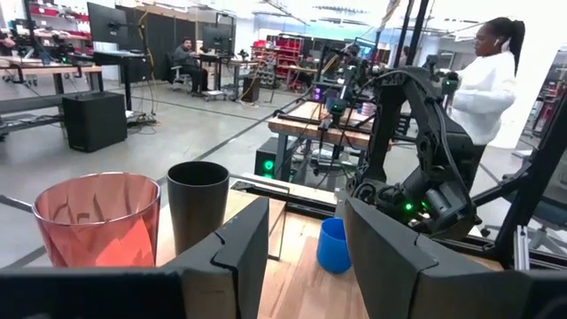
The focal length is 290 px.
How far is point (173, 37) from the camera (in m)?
5.38
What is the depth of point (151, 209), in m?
0.24
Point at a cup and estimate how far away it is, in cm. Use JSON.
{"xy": [198, 178], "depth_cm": 39.9}
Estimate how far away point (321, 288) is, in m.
0.58
